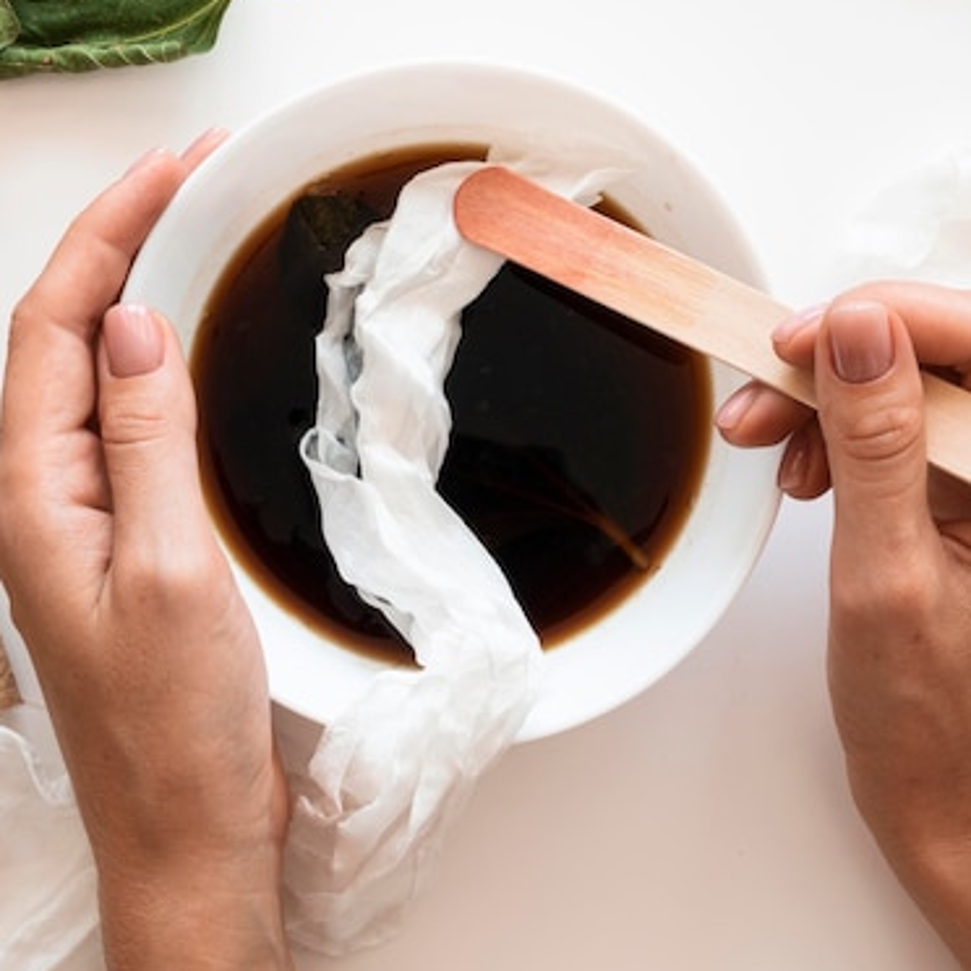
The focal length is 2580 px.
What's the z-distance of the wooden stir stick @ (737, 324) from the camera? 56.1 cm.
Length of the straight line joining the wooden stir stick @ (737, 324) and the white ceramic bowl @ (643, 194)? 4.4 cm.
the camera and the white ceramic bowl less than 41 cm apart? No.
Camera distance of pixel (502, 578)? 59.9 cm.
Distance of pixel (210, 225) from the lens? 58.4 cm.
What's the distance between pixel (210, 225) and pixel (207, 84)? 5.5 cm.
